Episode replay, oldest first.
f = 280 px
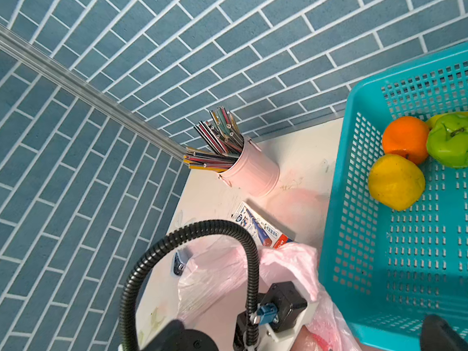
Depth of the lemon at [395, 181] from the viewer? about 341 mm
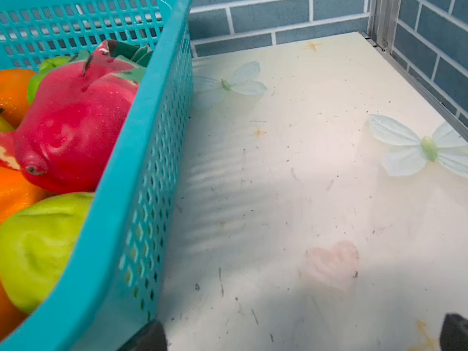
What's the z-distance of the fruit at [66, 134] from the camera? about 185 mm
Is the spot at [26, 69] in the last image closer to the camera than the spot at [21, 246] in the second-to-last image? yes
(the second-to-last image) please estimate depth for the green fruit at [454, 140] about 312 mm
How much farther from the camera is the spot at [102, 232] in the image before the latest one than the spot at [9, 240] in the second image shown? 691 mm
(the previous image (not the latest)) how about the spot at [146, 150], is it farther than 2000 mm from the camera no
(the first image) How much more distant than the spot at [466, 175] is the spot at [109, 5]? about 258 mm
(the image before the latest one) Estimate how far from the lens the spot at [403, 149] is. about 375 mm
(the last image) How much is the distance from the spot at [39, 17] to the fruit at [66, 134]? about 234 mm
